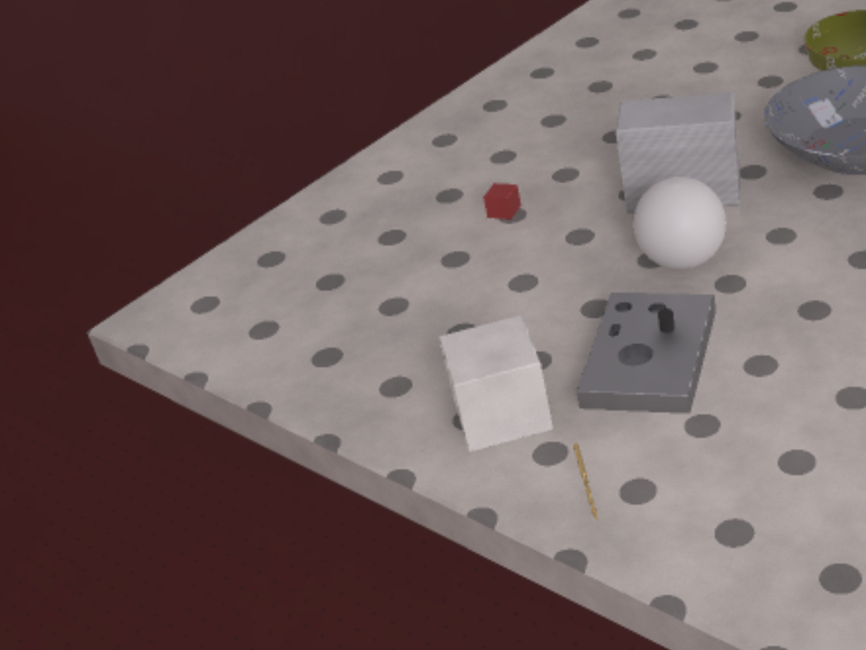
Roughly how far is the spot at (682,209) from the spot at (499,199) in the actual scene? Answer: 155 mm
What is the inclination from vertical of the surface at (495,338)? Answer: 90 degrees
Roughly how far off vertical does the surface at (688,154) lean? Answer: 0 degrees
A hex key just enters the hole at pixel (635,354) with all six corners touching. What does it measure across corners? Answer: 20 mm
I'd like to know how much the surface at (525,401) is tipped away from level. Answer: 90 degrees
